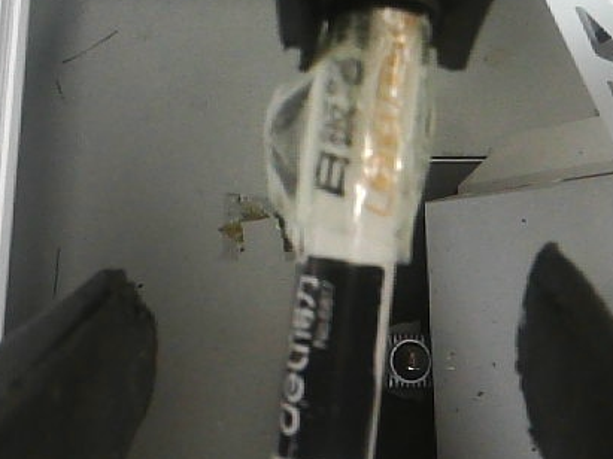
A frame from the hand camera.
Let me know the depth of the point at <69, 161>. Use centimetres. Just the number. 107.7
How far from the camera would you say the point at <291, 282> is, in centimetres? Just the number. 106.7
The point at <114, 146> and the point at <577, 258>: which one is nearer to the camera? point at <577, 258>
